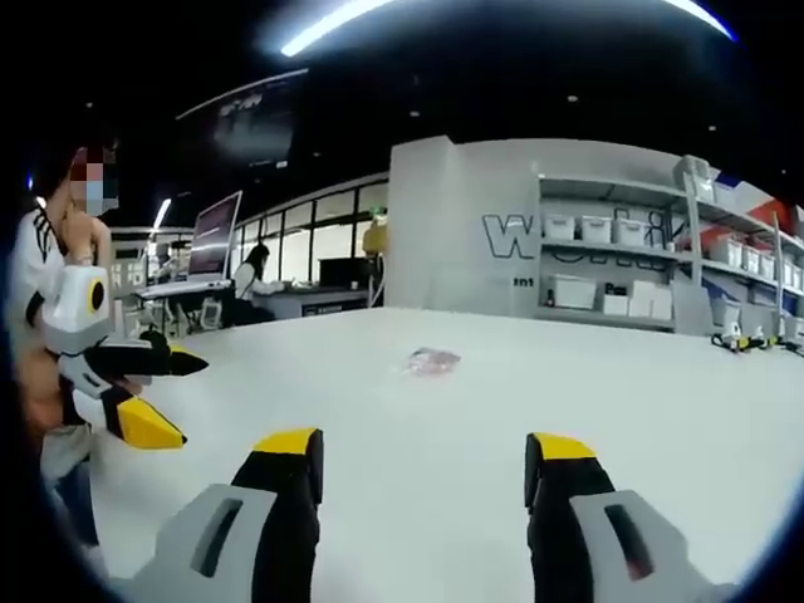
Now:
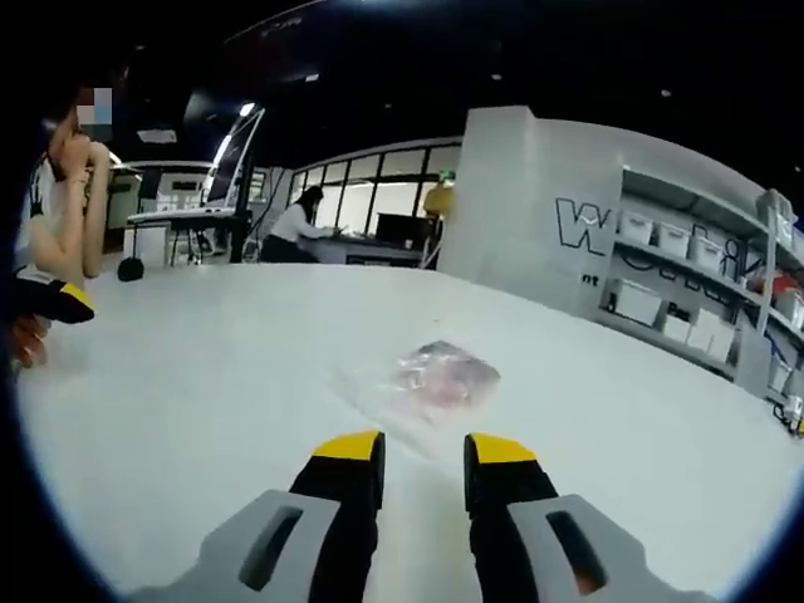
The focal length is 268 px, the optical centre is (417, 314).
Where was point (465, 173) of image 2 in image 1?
[395, 208]
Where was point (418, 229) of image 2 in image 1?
[360, 269]
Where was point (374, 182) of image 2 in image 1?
[310, 229]
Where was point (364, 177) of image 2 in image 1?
[299, 225]
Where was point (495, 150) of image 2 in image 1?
[420, 182]
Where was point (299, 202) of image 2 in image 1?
[248, 261]
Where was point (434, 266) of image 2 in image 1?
[381, 302]
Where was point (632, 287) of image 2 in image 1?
[566, 279]
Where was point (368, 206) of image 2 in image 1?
[308, 254]
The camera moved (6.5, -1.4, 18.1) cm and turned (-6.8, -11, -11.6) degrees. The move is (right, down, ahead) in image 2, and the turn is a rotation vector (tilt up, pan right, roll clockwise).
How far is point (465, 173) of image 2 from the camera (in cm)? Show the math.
Match in image 1: (395, 208)
Lens distortion: too large to triangulate
Estimated depth ≈ 253.5 cm
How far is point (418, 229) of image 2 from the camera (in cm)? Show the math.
Match in image 1: (360, 269)
Lens distortion: small
Without the rotation = (360, 269) rotated by (6.8, 11, 11.6) degrees = (425, 231)
Shift in x = 425 − 418 = 7 px, too small to triangulate
Estimated depth ≈ 270.5 cm
